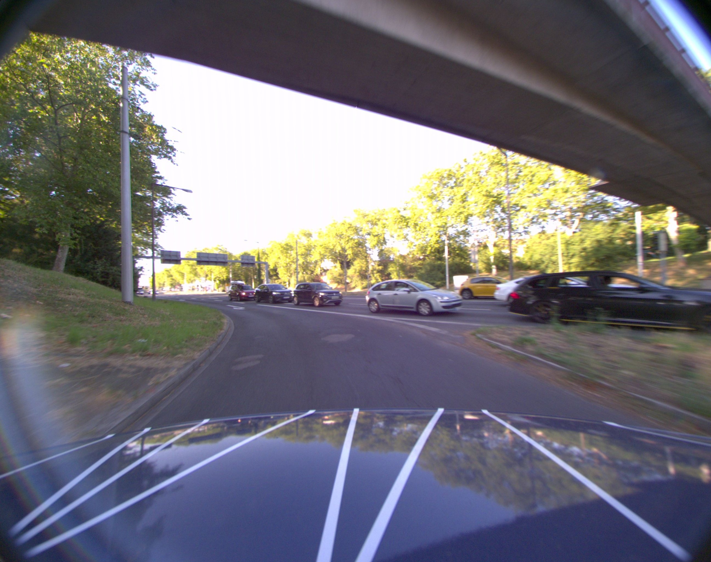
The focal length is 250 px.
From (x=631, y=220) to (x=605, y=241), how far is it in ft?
26.8

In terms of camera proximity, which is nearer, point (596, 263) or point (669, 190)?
point (669, 190)

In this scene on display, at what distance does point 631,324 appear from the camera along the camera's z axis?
561 cm

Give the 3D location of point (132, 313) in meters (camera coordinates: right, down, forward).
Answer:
(-8.52, 1.13, 9.48)

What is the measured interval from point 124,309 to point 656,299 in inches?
629

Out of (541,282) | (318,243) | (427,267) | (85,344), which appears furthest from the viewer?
(318,243)

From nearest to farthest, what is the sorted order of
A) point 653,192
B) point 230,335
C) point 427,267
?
point 230,335 < point 653,192 < point 427,267

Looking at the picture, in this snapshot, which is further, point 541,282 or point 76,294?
point 76,294

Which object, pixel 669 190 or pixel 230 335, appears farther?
pixel 669 190

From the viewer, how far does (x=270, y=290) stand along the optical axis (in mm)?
19933

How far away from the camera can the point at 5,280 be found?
733cm

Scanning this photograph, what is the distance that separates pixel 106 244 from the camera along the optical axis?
68.6 ft

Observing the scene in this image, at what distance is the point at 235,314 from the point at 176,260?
1212 inches

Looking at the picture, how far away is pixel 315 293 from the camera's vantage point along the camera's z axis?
1549 centimetres

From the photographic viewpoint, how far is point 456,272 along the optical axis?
48667mm

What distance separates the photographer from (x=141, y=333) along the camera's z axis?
6486mm

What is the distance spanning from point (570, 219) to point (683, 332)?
131ft

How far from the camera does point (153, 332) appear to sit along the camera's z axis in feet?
23.8

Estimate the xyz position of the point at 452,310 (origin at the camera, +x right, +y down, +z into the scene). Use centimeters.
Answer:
(343, 95, 900)

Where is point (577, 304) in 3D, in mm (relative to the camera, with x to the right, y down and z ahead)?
(5532, 510, 6275)

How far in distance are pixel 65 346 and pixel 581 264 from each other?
44.7 meters

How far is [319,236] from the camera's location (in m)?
76.7

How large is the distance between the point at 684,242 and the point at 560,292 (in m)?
37.3
